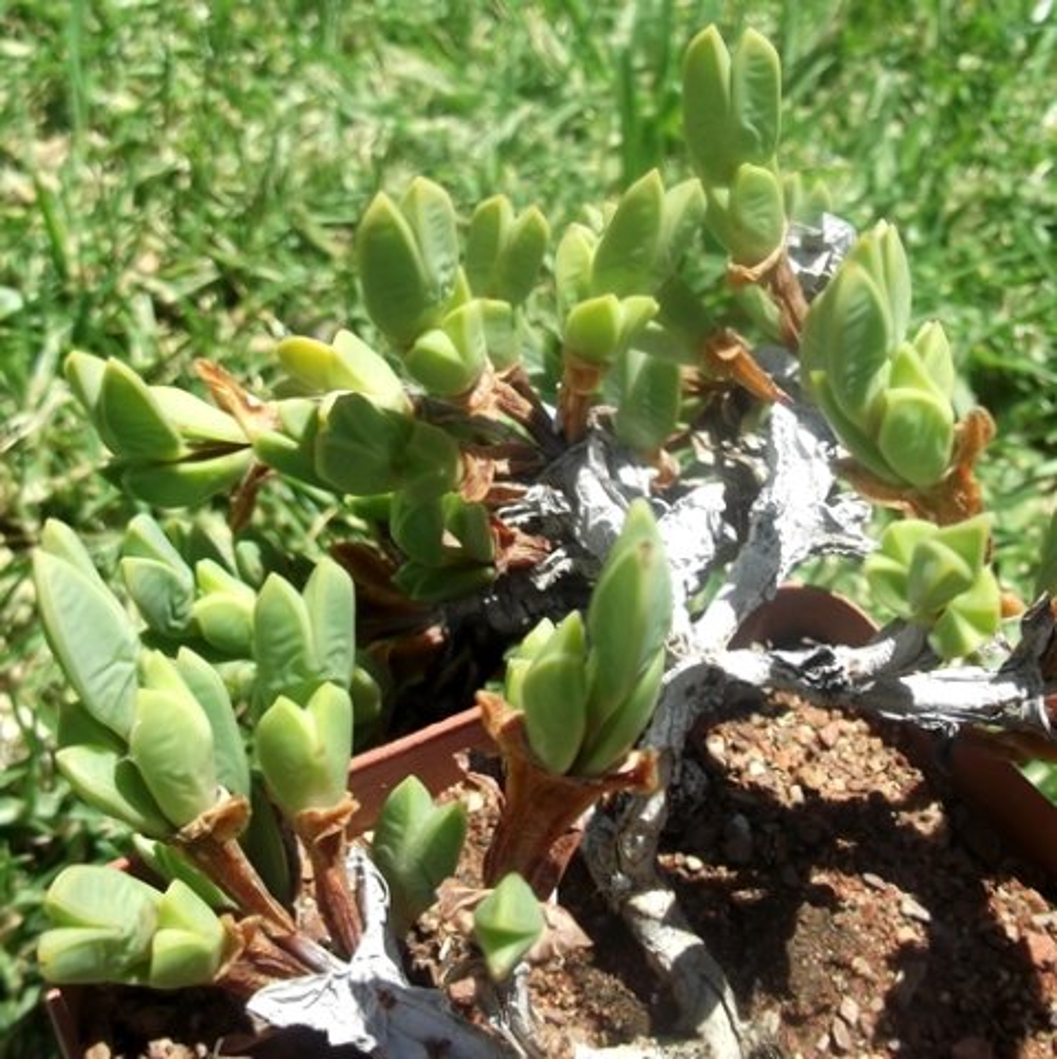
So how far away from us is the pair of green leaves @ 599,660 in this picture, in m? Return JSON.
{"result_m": 0.329}
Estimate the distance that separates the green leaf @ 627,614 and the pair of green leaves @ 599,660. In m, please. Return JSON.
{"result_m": 0.009}
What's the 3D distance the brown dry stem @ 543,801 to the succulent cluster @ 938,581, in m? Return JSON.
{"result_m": 0.059}
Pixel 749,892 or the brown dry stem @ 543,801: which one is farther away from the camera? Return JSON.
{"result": "pixel 749,892"}
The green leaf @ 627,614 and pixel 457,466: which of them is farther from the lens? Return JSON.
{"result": "pixel 457,466"}
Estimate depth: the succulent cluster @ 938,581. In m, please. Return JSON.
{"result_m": 0.363}
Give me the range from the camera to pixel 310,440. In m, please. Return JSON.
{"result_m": 0.416}
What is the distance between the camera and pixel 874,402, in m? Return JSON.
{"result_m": 0.374}
